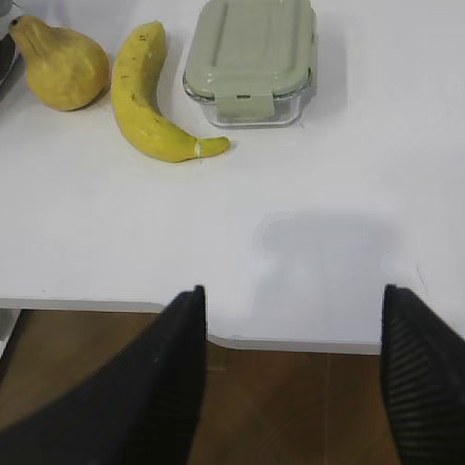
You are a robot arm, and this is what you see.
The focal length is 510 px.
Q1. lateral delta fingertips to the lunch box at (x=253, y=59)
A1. 2.4 cm left.

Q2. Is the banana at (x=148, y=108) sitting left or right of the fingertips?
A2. Left.

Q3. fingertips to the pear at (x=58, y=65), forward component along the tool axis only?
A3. About 36.4 cm.

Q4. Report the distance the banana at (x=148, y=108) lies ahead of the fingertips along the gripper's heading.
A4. About 33.1 cm.

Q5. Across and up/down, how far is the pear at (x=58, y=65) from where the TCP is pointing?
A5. 19.3 cm left, then 0.6 cm up.

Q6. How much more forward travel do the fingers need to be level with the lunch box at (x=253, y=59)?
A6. About 33.3 cm.

